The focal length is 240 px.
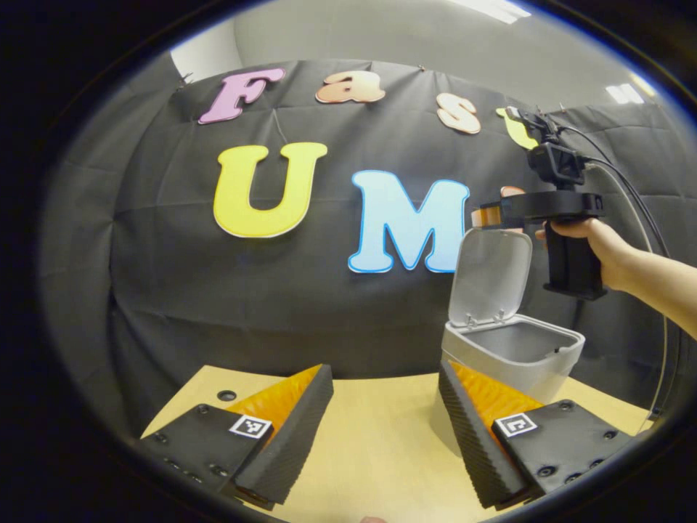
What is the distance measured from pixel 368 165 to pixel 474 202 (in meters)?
0.370

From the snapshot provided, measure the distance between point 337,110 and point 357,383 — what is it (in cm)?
96.0

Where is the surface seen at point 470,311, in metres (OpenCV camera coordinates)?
(0.229, 0.109, 0.388)

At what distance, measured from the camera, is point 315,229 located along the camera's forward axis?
0.607 metres

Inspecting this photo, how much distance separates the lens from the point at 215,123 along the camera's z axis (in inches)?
21.27

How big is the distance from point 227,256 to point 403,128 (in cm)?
67.7

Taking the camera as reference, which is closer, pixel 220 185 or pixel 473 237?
pixel 473 237

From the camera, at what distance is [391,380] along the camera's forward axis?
0.616 m

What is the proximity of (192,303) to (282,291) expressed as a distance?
11.50 inches

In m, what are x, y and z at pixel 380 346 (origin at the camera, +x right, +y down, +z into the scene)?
(0.089, 0.287, 0.647)

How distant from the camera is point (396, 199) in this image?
0.604 m

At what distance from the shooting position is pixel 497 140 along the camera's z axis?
0.662m

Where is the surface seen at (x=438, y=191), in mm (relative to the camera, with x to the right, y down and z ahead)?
(261, -239, 621)

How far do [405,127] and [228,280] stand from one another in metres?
0.739

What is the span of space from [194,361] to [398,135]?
104.4 cm

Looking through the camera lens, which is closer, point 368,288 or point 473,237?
point 473,237

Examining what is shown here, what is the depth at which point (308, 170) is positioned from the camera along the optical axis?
1.939 ft

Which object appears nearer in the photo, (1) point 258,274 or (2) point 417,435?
(2) point 417,435

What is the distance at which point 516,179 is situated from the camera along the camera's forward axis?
0.683 meters

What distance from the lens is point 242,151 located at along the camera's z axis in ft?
1.841

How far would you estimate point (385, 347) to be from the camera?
0.650 meters
